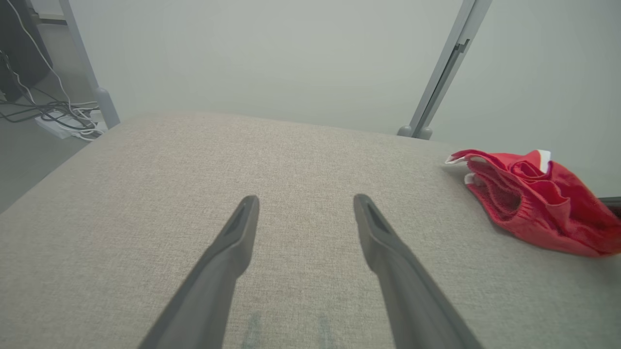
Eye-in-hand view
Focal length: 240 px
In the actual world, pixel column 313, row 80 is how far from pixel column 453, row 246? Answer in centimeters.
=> 58.7 cm or so.
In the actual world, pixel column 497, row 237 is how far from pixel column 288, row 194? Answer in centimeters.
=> 22.9 cm or so.
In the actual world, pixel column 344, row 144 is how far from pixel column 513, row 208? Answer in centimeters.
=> 22.3 cm or so.
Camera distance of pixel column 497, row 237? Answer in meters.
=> About 0.247 m from the camera.
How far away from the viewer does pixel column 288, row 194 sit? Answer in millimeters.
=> Somewhere near 260 mm.
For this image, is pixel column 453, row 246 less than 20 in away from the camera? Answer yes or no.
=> Yes.
